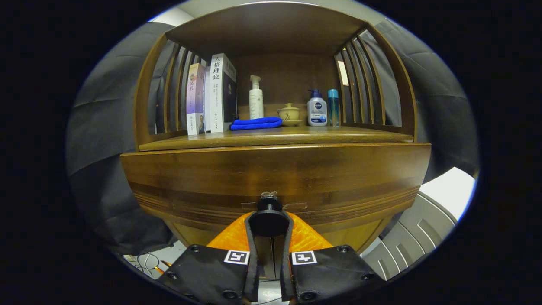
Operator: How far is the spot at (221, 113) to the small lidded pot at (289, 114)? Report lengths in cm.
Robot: 20.7
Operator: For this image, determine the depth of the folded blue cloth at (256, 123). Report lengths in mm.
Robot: 375
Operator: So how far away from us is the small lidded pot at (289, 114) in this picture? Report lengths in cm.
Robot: 42.9
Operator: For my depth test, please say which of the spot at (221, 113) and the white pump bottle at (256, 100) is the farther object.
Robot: white pump bottle at (256, 100)
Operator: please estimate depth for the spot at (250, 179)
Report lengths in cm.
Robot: 15.9
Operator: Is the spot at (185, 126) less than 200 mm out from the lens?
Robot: no
